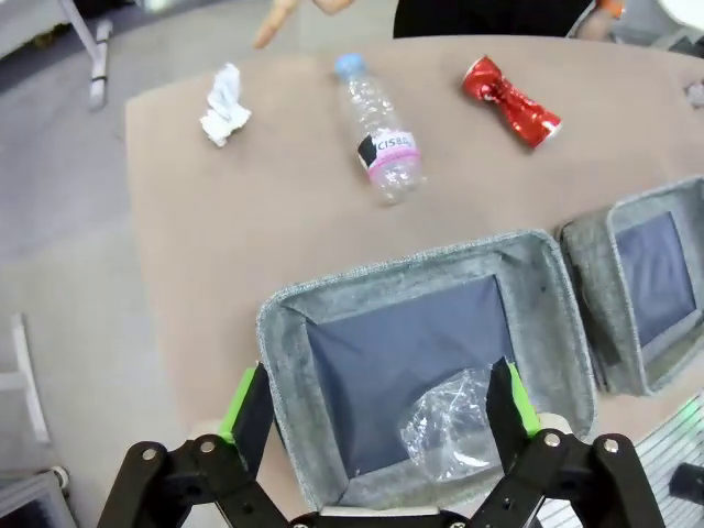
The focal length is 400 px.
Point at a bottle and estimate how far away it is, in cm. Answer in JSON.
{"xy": [387, 149], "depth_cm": 36.8}
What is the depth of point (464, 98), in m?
0.449
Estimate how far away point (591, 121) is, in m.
0.474
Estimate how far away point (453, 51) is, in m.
0.460
